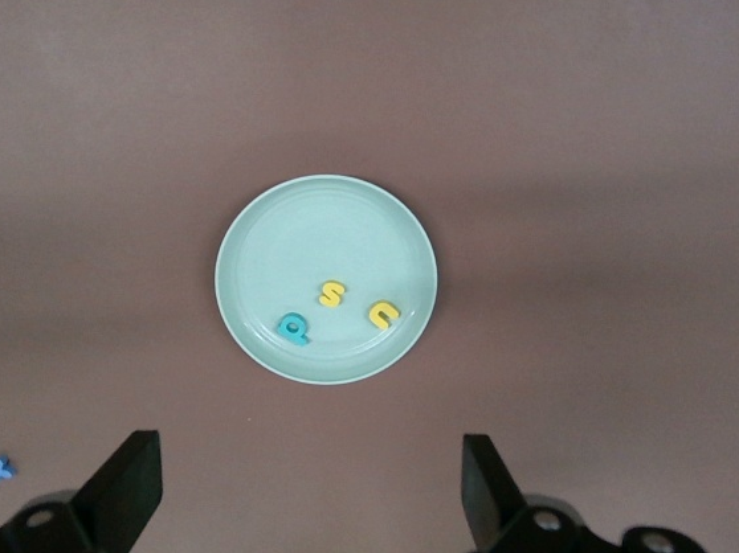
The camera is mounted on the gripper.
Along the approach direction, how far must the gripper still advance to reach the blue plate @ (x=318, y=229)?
31.0cm
